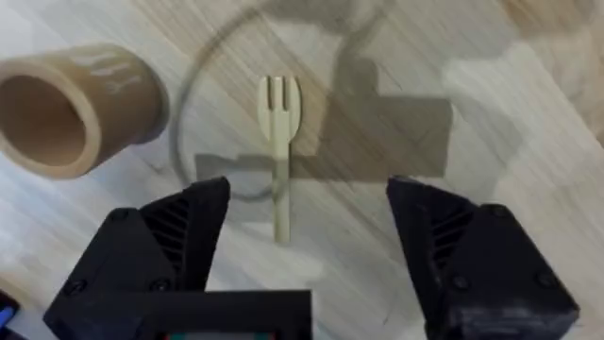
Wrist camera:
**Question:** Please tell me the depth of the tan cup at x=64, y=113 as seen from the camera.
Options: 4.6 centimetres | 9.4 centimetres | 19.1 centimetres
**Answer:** 19.1 centimetres

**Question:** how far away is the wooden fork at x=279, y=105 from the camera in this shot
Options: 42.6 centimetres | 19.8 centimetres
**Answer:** 19.8 centimetres

